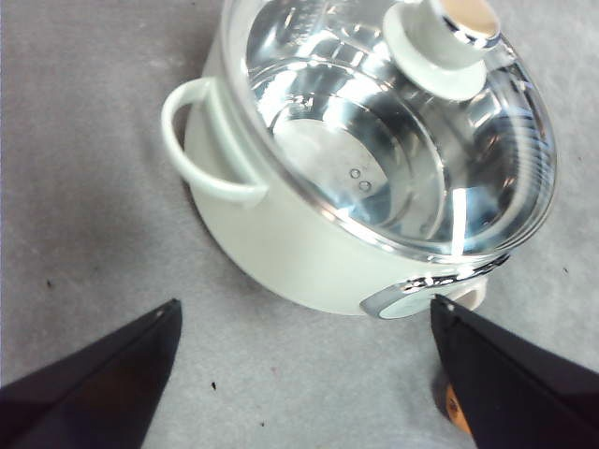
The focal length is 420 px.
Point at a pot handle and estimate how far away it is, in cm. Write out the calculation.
Pixel: (200, 91)
Edges: (178, 88), (232, 202)
Span in pixels = sqrt((232 - 178)^2 + (202 - 88)^2) = 126 px
True span: about 6.8 cm
Depth = focal length * true span / span in pixels = 420 * 6.8 / 126 = 22.7 cm
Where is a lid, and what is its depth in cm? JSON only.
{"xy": [402, 116], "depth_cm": 38.6}
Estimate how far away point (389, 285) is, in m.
0.245
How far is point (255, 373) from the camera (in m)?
0.303
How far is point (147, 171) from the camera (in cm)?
33.5
